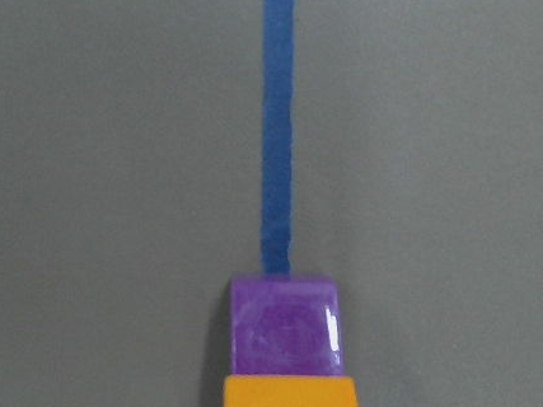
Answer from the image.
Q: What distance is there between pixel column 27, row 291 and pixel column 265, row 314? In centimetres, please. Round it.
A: 8 cm
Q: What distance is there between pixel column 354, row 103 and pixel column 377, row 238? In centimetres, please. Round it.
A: 4 cm
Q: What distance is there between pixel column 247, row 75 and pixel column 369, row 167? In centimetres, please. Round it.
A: 5 cm
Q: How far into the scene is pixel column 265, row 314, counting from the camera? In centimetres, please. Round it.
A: Close to 17 cm.
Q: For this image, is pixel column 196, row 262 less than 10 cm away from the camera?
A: no
